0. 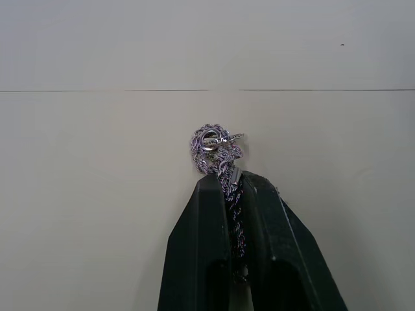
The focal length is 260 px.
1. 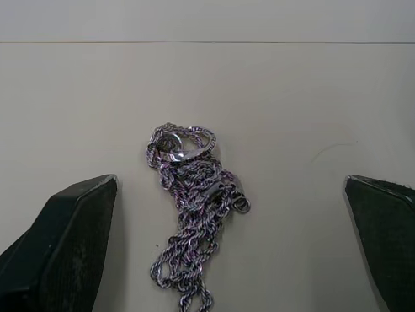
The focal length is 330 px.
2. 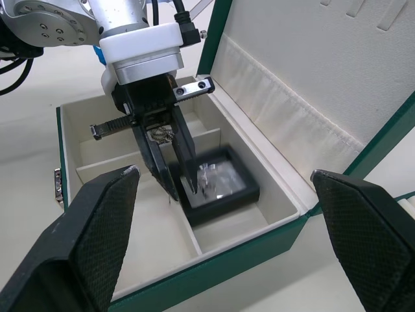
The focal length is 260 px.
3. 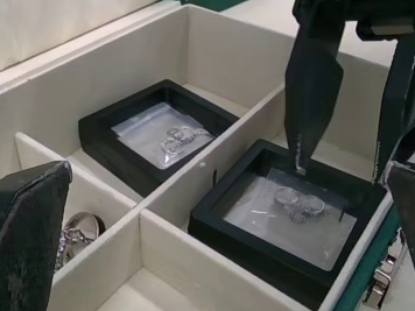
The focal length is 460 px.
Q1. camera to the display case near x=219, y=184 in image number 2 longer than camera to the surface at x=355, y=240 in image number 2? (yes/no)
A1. Yes

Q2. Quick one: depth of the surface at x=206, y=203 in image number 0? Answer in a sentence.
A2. The surface at x=206, y=203 in image number 0 is at a depth of 2.8 inches.

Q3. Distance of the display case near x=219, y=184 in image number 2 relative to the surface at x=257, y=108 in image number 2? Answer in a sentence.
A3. From the surface at x=257, y=108 in image number 2 to the display case near x=219, y=184 in image number 2 it is 3.7 inches.

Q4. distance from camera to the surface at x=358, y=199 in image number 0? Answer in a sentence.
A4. Measured from the camera, the surface at x=358, y=199 in image number 0 is 3.9 inches away.

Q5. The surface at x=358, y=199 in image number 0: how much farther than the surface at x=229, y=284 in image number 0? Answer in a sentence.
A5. Depth-wise, the surface at x=358, y=199 in image number 0 exceeds the surface at x=229, y=284 in image number 0 by 1.5 inches.

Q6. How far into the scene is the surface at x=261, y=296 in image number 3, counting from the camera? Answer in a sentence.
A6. Measured from the camera, the surface at x=261, y=296 in image number 3 is 6.2 inches away.

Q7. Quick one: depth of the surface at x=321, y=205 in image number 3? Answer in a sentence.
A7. The surface at x=321, y=205 in image number 3 is at a depth of 8.9 inches.

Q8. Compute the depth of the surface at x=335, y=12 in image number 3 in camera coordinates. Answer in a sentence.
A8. The camera is separated from the surface at x=335, y=12 in image number 3 by 7.3 inches.

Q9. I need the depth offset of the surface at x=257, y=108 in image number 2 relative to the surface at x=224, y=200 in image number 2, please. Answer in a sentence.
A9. From the camera, the surface at x=257, y=108 in image number 2 is more distant than the surface at x=224, y=200 in image number 2 by 1.5 inches.

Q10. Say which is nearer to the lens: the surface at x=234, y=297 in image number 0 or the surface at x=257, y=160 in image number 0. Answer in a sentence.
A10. Between the surface at x=234, y=297 in image number 0 and the surface at x=257, y=160 in image number 0, the lens is nearest to the surface at x=234, y=297 in image number 0.

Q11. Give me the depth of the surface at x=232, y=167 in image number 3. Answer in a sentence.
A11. The depth at the surface at x=232, y=167 in image number 3 is 9.0 inches.

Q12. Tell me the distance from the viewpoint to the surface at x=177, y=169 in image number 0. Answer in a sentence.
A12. From the look of it, the surface at x=177, y=169 in image number 0 is 4.5 inches from the camera.

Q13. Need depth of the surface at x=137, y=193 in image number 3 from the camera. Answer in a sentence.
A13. From where the picture was taken, the surface at x=137, y=193 in image number 3 is about 9.1 inches away.

